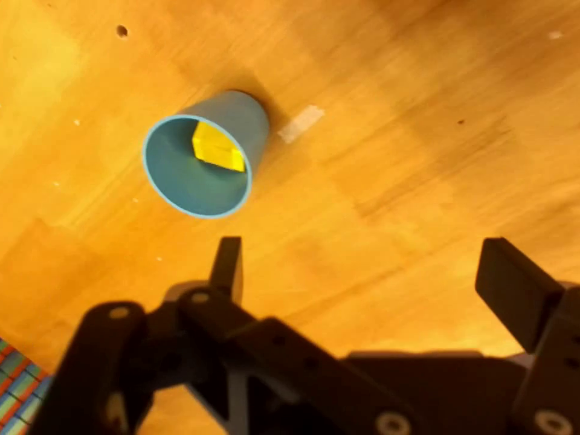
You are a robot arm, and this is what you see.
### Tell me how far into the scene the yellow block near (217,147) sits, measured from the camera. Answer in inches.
13.7 in

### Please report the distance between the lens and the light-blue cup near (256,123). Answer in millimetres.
332 mm

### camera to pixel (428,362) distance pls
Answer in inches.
3.7 in

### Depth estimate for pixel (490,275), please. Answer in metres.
0.154 m

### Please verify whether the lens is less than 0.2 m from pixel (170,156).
No

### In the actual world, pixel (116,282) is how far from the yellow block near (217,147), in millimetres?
266 mm

